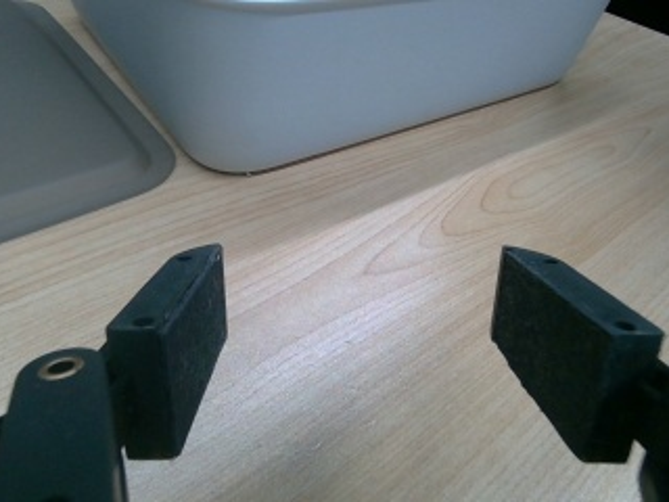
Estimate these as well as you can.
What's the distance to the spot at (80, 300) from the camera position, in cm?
14.7 centimeters
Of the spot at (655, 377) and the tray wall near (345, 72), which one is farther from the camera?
the tray wall near (345, 72)
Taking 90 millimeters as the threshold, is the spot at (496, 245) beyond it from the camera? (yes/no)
yes
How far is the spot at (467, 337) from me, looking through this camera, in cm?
16.2 centimeters
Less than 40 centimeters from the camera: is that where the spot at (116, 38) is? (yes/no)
yes
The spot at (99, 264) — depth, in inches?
6.3 inches
